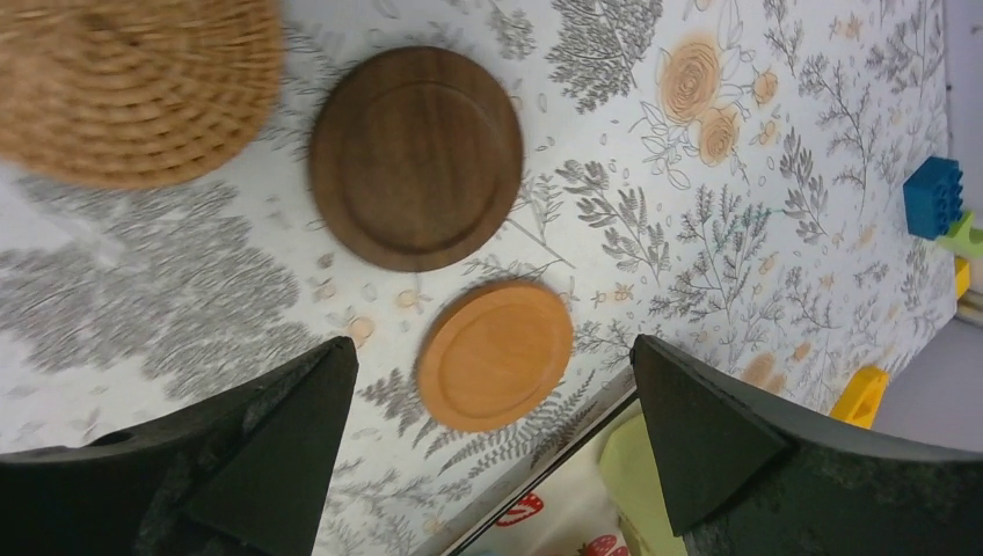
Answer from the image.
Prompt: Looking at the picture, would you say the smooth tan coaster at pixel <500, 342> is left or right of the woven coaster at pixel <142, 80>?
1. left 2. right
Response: 2

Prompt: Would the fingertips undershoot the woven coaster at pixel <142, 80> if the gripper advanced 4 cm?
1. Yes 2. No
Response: 1

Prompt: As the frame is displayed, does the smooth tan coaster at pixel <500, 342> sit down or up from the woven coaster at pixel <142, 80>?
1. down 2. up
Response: 1

